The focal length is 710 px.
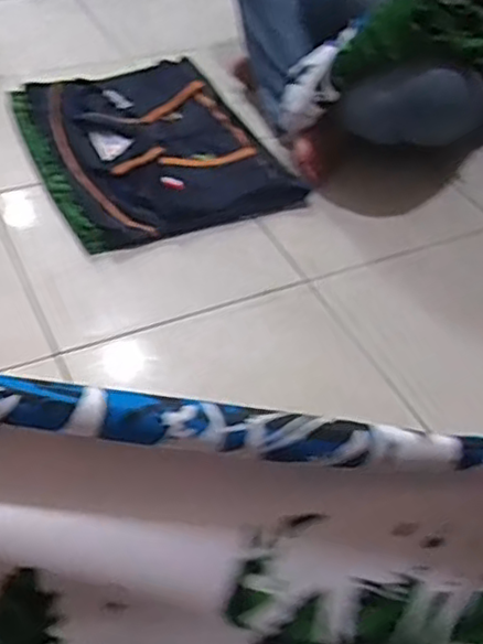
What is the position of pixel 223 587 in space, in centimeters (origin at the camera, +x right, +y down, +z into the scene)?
(-0.8, 12.0, 31.5)

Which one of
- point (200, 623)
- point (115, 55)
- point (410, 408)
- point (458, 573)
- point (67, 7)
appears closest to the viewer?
point (200, 623)

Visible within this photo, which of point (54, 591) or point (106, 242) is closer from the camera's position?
point (54, 591)

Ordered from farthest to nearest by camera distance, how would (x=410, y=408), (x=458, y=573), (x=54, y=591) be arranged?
(x=410, y=408)
(x=458, y=573)
(x=54, y=591)

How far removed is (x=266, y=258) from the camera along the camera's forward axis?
1160 mm

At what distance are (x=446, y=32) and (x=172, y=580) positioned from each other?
3.162ft

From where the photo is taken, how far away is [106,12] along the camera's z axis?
1747 mm

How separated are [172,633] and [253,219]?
3.010 feet

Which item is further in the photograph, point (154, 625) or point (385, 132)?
point (385, 132)

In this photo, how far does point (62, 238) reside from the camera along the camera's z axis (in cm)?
112.6

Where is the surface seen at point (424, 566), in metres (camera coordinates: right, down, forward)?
(0.096, 0.129, 0.365)

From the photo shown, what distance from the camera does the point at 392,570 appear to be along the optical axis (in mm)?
358

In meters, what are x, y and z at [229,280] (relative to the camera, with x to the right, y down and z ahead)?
(-0.018, -0.066, 1.143)

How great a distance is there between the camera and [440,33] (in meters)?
1.042

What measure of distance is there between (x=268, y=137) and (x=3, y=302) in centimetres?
62.2

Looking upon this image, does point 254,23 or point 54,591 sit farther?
point 254,23

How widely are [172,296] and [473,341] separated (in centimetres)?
47.2

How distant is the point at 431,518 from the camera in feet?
1.206

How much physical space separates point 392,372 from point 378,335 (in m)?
0.091

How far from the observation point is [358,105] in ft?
3.842

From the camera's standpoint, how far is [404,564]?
1.187 feet

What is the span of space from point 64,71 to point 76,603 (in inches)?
53.66

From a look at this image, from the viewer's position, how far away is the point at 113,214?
114.9cm
